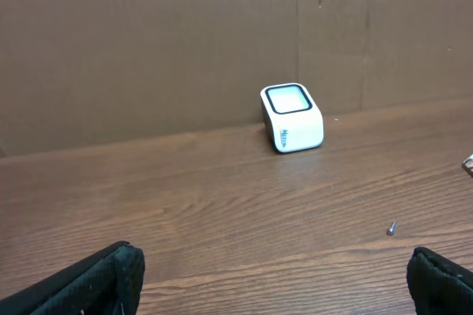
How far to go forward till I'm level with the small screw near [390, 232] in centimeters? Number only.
18.1
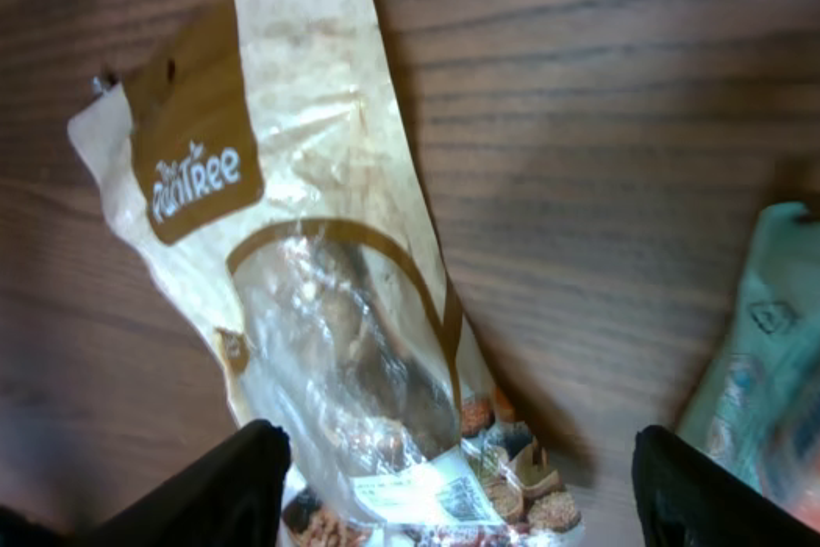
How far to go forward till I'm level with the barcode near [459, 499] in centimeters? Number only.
5.4
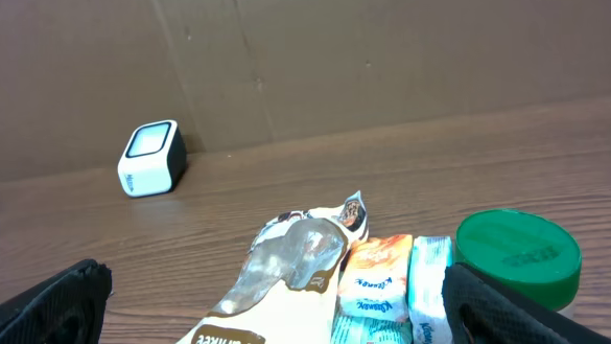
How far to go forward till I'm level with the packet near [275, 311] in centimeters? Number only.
10.5
